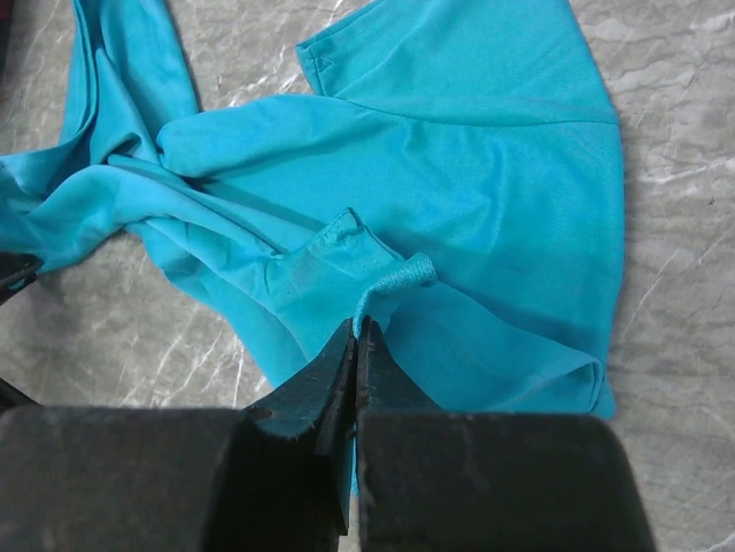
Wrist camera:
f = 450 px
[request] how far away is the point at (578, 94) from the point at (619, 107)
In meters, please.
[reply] They're about 0.020m apart.
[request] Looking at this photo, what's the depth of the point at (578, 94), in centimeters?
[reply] 22.3cm from the camera.
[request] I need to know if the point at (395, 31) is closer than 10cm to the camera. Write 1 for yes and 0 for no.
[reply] 0
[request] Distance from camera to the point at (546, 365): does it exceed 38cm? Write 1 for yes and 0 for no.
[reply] 0
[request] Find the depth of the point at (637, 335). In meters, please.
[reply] Close to 0.209m.
